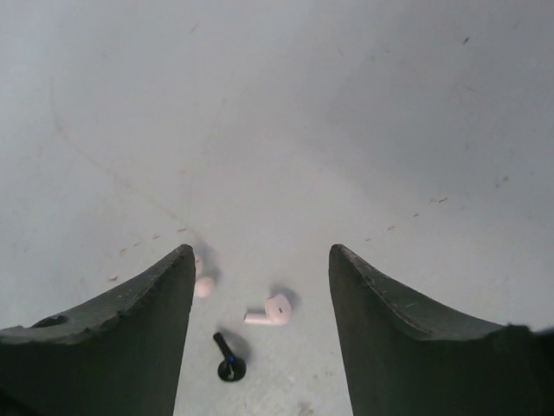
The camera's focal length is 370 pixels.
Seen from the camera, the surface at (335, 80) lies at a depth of 22 cm.
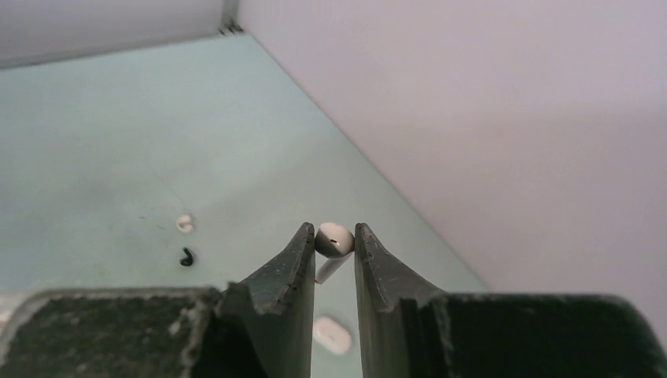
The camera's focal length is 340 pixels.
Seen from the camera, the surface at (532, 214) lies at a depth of 59 cm.
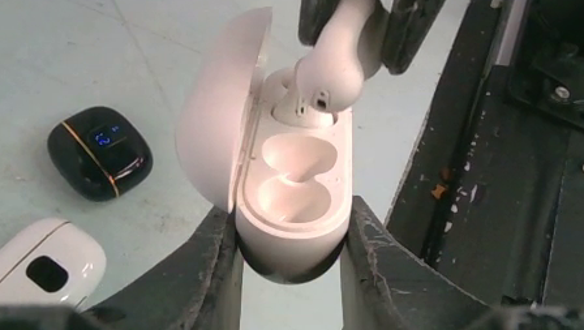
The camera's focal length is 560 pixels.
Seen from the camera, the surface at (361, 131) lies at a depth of 35 cm.
